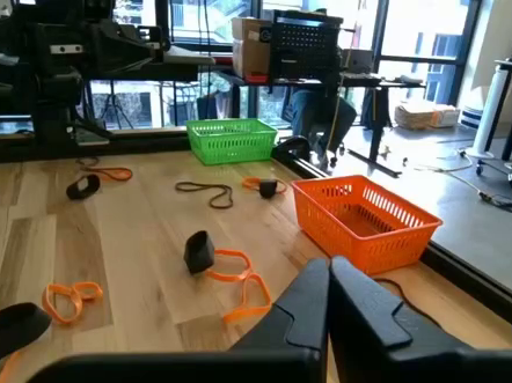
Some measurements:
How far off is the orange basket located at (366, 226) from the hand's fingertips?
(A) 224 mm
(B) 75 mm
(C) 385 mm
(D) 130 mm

C

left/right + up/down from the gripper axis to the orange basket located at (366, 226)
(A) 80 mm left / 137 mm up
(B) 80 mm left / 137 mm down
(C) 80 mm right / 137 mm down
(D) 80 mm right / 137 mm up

C

